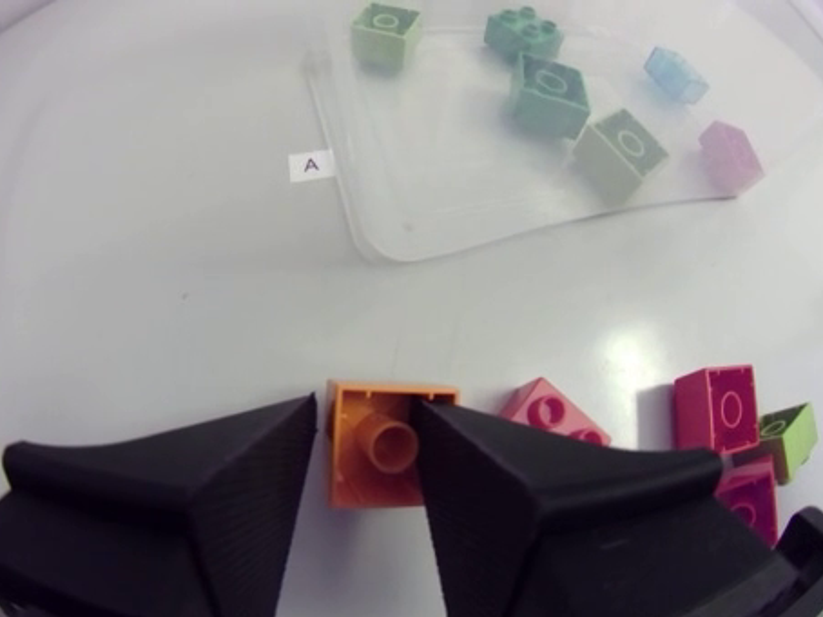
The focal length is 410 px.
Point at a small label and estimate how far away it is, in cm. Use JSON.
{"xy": [310, 164], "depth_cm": 16.0}
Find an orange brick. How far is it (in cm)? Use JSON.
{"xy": [383, 452], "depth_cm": 9.5}
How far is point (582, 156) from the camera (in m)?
0.147
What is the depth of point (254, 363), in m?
0.130
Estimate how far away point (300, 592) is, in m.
0.103
